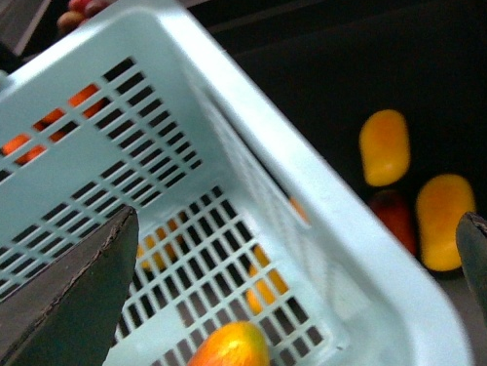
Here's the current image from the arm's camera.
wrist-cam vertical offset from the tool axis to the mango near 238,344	down: 22.3 cm
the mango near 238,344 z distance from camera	30.3 cm
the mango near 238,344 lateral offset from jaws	left: 2.9 cm
